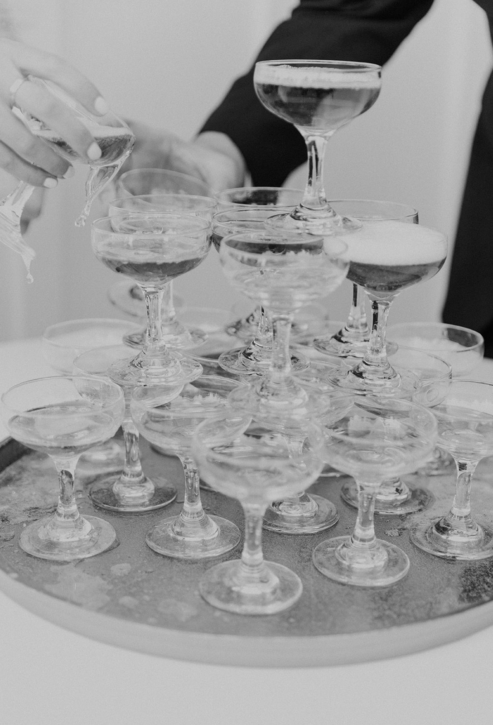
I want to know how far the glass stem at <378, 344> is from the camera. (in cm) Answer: Roughly 106.9 cm from the viewpoint.
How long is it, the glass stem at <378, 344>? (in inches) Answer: About 2.3 in, I think.
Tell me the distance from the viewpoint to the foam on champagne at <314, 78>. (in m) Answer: Close to 0.965 m.
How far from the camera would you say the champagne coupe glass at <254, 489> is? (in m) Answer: I'd estimate 0.914 m.
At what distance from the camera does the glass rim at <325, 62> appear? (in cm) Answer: Its depth is about 97.9 cm.
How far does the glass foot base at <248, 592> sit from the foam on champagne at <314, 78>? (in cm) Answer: My estimate is 35.1 cm.
